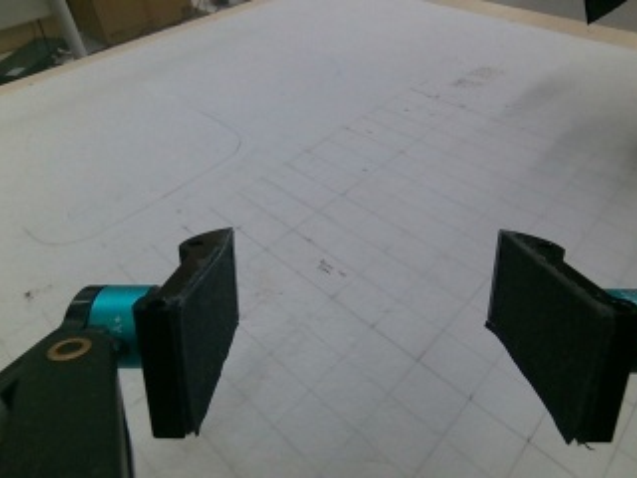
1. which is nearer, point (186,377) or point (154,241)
point (186,377)
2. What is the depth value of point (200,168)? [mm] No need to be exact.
277
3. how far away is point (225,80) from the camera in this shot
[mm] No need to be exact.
368
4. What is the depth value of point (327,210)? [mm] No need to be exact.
244
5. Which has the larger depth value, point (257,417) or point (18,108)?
point (18,108)
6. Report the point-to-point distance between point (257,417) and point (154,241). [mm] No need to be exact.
114
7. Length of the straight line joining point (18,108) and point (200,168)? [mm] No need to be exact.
190
